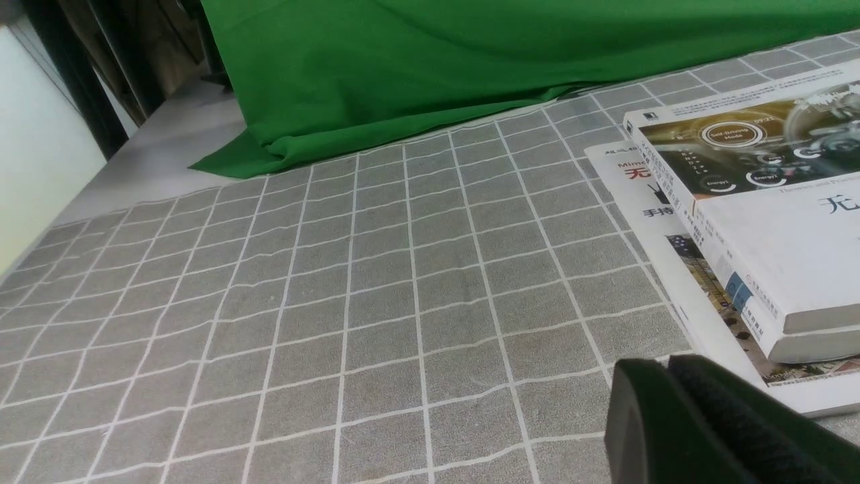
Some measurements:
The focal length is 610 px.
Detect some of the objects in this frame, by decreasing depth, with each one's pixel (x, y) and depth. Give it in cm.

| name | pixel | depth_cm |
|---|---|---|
| green cloth | [312, 80] | 63.4 |
| white printed magazine | [764, 179] | 34.5 |
| white printed magazine | [715, 329] | 31.0 |

